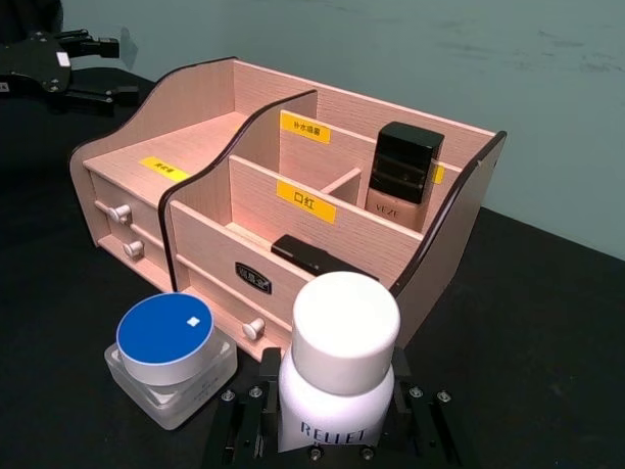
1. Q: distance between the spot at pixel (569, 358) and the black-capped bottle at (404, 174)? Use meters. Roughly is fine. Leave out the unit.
0.19
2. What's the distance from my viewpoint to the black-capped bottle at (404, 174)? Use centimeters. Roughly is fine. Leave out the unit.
25
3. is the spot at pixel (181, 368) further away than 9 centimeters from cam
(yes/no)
Yes
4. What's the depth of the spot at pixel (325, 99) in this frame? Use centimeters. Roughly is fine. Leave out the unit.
36
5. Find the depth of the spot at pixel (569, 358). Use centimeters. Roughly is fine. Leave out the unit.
30
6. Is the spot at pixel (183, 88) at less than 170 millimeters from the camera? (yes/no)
No
